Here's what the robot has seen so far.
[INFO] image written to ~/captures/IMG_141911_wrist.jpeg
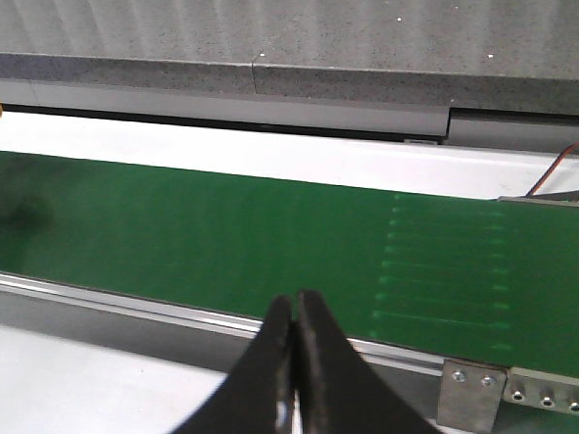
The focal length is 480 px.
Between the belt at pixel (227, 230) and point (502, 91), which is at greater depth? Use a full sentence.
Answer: For the belt at pixel (227, 230) versus point (502, 91), the deeper object is point (502, 91).
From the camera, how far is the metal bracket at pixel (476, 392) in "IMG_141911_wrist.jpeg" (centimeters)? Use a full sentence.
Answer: Looking through the camera, the metal bracket at pixel (476, 392) in "IMG_141911_wrist.jpeg" is about 28.7 cm away.
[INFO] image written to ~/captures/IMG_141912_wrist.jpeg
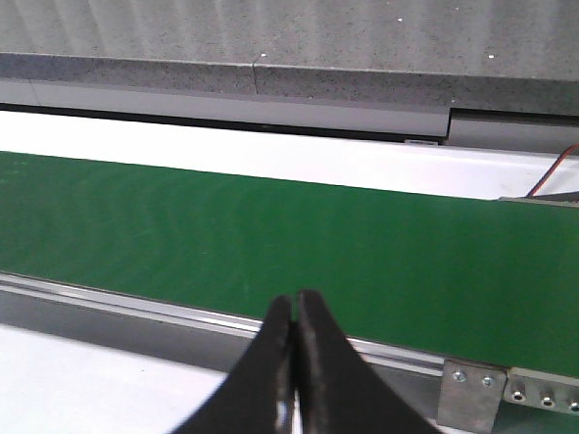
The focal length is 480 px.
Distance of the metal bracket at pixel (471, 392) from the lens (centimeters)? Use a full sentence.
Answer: The distance between the camera and the metal bracket at pixel (471, 392) comes out to 28.8 cm.
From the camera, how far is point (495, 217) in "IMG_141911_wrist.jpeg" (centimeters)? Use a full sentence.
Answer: Measured from the camera, point (495, 217) in "IMG_141911_wrist.jpeg" is 36.3 cm away.
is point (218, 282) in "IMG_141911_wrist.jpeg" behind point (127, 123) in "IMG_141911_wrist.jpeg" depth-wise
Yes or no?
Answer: no
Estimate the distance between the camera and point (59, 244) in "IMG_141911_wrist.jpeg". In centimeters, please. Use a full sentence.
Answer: Point (59, 244) in "IMG_141911_wrist.jpeg" has a depth from the camera of 38.7 cm.
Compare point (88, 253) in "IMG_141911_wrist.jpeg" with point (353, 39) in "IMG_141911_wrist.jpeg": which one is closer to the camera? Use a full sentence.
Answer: Between point (88, 253) in "IMG_141911_wrist.jpeg" and point (353, 39) in "IMG_141911_wrist.jpeg", the one more in the foreground is point (88, 253) in "IMG_141911_wrist.jpeg".
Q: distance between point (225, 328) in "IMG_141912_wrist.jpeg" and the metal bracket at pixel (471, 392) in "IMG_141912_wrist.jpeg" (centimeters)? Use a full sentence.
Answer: As the crow flies, point (225, 328) in "IMG_141912_wrist.jpeg" to the metal bracket at pixel (471, 392) in "IMG_141912_wrist.jpeg" is 15.6 cm.
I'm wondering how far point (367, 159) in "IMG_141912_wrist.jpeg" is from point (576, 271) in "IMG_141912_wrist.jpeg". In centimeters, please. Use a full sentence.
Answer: Going straight from point (576, 271) in "IMG_141912_wrist.jpeg" to point (367, 159) in "IMG_141912_wrist.jpeg" covers 27.5 cm.
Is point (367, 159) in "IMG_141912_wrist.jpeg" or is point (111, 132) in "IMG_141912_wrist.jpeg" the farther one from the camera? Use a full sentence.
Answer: Checking point (367, 159) in "IMG_141912_wrist.jpeg" against point (111, 132) in "IMG_141912_wrist.jpeg", the farther from the camera turns out to be point (111, 132) in "IMG_141912_wrist.jpeg".
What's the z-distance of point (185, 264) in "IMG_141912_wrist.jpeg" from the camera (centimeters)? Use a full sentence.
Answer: The z-distance from the camera to point (185, 264) in "IMG_141912_wrist.jpeg" is 35.6 cm.
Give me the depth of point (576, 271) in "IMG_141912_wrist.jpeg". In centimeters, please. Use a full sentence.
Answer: Measured from the camera, point (576, 271) in "IMG_141912_wrist.jpeg" is 31.8 cm away.
